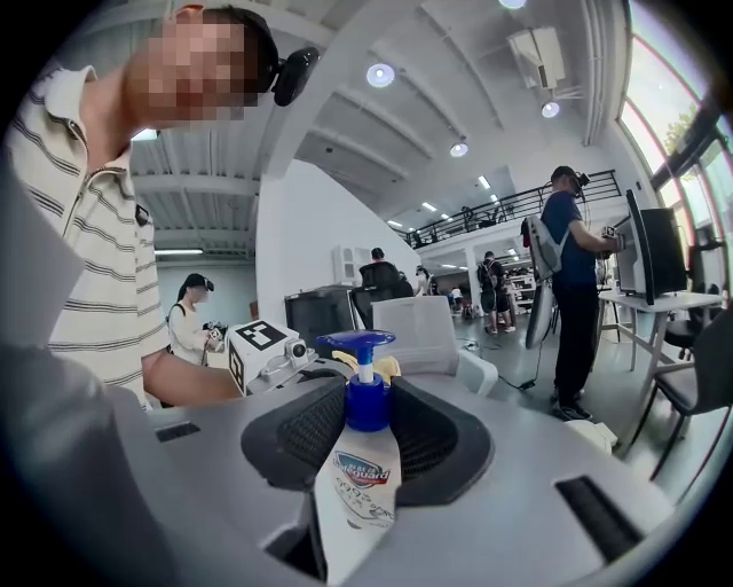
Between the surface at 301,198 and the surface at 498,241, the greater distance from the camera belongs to the surface at 498,241.
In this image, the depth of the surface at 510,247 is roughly 4.6 m.
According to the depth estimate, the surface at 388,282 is 1.1 m from the camera.
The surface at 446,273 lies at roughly 6.2 m from the camera.
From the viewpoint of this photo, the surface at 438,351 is 0.9 m away.
